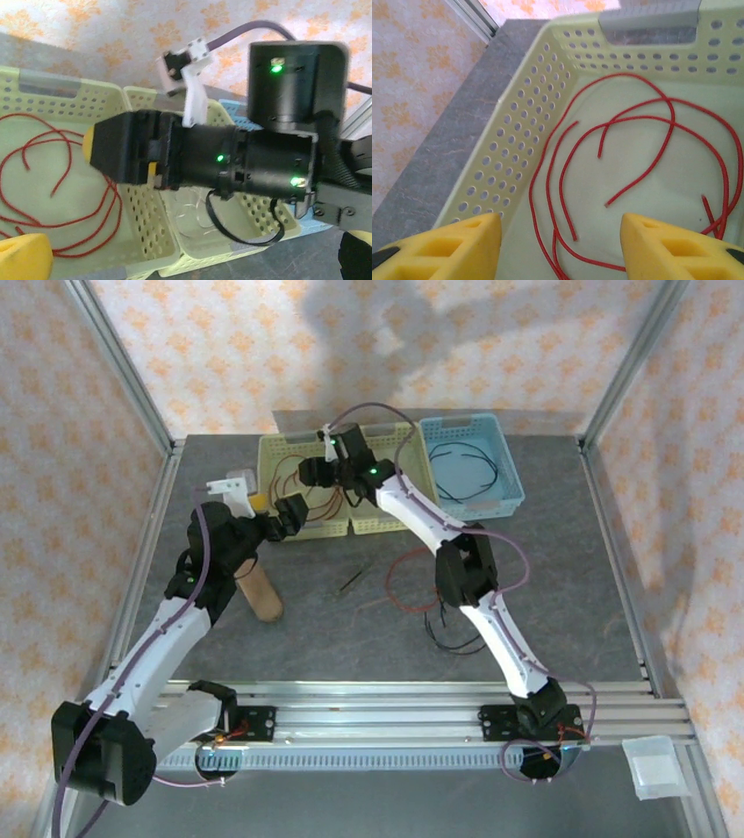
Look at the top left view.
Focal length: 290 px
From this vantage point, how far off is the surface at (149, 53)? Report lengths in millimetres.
526

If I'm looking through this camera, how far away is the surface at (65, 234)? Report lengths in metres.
0.347

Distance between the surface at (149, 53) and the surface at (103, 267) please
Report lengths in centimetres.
35.8

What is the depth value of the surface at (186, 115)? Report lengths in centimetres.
24.9

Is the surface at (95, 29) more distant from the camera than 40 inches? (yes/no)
No

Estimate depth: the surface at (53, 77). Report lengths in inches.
16.2

